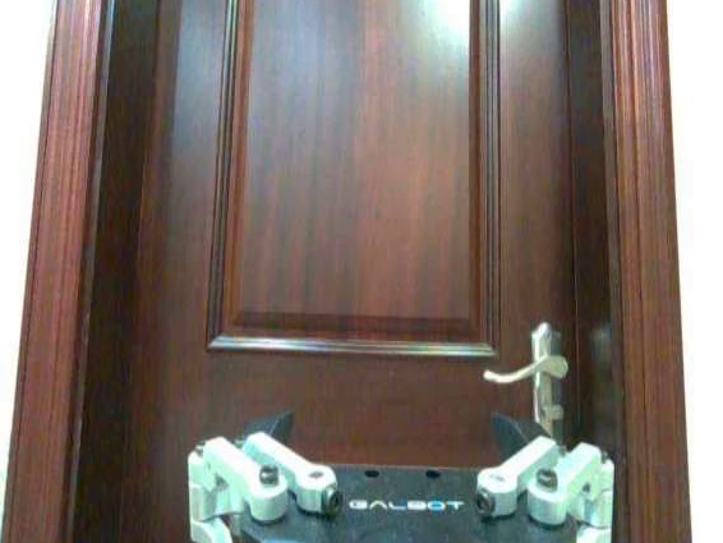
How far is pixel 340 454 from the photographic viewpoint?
0.612 meters

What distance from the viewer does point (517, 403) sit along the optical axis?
0.606 metres

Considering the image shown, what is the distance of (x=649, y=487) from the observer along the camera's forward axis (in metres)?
0.484

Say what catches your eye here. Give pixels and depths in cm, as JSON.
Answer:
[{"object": "silver lever door handle", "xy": [533, 373], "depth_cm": 60.7}]

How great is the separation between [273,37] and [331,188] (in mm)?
211

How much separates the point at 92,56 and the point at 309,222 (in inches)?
13.27

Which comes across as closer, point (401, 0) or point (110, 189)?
point (110, 189)

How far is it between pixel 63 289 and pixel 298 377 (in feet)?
1.045

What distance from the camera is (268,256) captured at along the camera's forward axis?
650 millimetres

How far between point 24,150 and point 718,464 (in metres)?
0.969

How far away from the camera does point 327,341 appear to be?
2.074 feet

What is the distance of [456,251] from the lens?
0.637 m

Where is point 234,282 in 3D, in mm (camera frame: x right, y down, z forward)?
(-194, 13, 648)

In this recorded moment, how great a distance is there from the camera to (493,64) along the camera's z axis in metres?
0.665

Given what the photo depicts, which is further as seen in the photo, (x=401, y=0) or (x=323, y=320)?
(x=401, y=0)

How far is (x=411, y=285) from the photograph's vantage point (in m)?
0.635

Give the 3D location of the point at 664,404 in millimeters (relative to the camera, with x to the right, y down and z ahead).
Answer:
(368, 121, 489)
